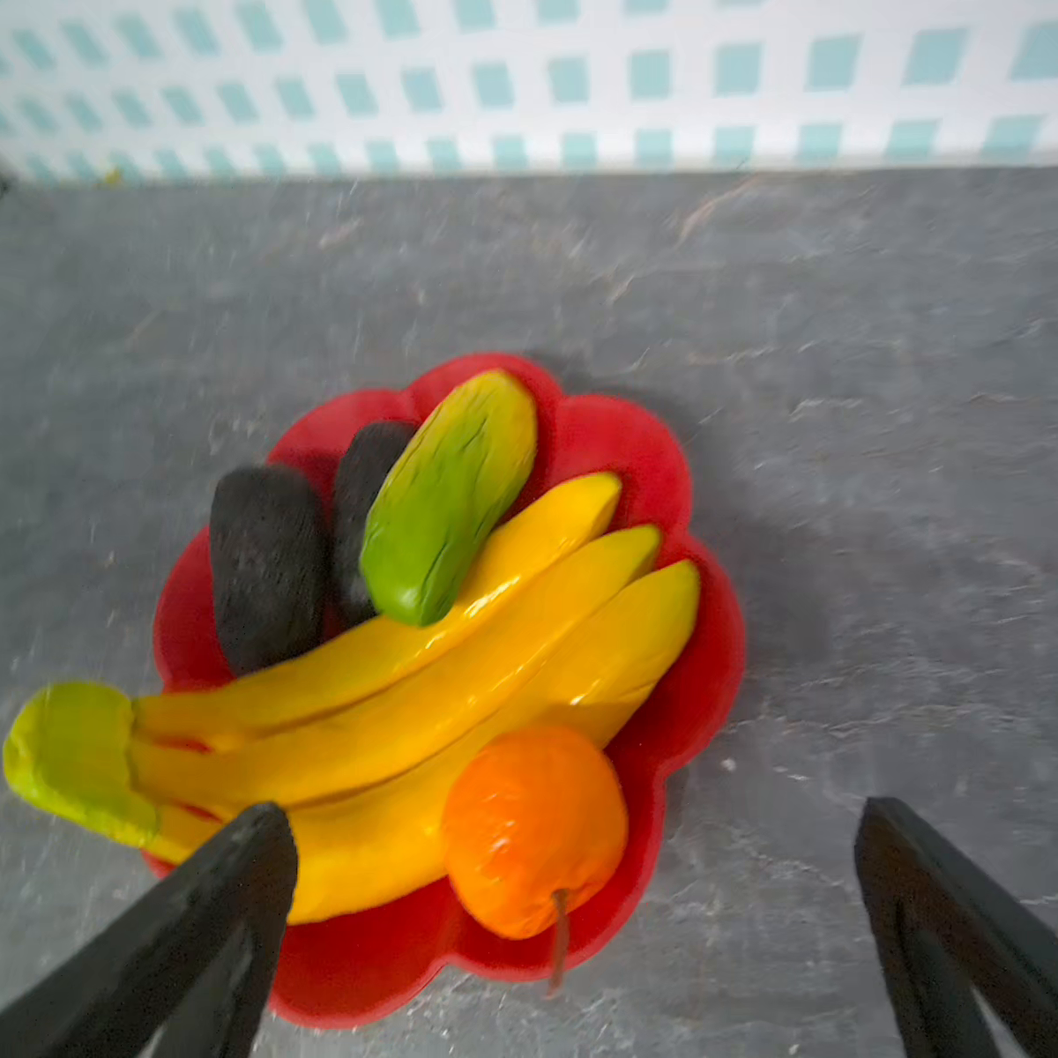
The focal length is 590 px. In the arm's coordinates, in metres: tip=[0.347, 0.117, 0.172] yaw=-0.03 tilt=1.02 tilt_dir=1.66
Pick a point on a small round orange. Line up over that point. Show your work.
Small round orange: at (533, 813)
Where the gripper would land: (634, 864)
Gap right in the image ≈ -0.027 m
Gap up in the image ≈ 0.012 m
Image right, in the arm's axes = (cos(yaw), sin(yaw)) = (cos(-0.03), sin(-0.03)) = (1.000, -0.030)
Image up, in the arm's axes = (-sin(yaw), cos(yaw)) = (0.030, 1.000)
Move = gap right × image right + gap up × image up = -0.027 × (1.000, -0.030) + 0.012 × (0.030, 1.000) = (-0.027, 0.013) m
Goal = tip + move = (0.347, 0.117) + (-0.027, 0.013) = (0.320, 0.130) m
Length of the move = √((-0.027)² + 0.013²) = 0.030 m
Lined up before moving (within 0.02 m)? 0.030 ≥ 0.02, so no
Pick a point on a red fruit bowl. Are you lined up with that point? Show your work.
Red fruit bowl: at (357, 964)
Where the gripper would land: (634, 864)
Gap right in the image ≈ -0.095 m
Gap up in the image ≈ -0.026 m
Image right, in the arm's axes = (cos(yaw), sin(yaw)) = (cos(-0.03), sin(-0.03)) = (1.000, -0.030)
Image up, in the arm's axes = (-sin(yaw), cos(yaw)) = (0.030, 1.000)
Move = gap right × image right + gap up × image up = -0.095 × (1.000, -0.030) + (-0.026) × (0.030, 1.000) = (-0.096, -0.023) m
Goal = tip + move = (0.347, 0.117) + (-0.096, -0.023) = (0.251, 0.094) m
Length of the move = √((-0.096)² + (-0.023)²) = 0.099 m
Lined up (within 0.02 m)? 0.099 ≥ 0.02, so no
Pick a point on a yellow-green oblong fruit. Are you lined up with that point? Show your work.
Yellow-green oblong fruit: at (463, 468)
Where the gripper would land: (634, 864)
Gap right in the image ≈ -0.060 m
Gap up in the image ≈ 0.133 m
Image right, in the arm's axes = (cos(yaw), sin(yaw)) = (cos(-0.03), sin(-0.03)) = (1.000, -0.030)
Image up, in the arm's axes = (-sin(yaw), cos(yaw)) = (0.030, 1.000)
Move = gap right × image right + gap up × image up = -0.060 × (1.000, -0.030) + 0.133 × (0.030, 1.000) = (-0.056, 0.135) m
Goal = tip + move = (0.347, 0.117) + (-0.056, 0.135) = (0.291, 0.252) m
Length of the move = √((-0.056)² + 0.135²) = 0.146 m
Lined up (within 0.02 m)? 0.146 ≥ 0.02, so no
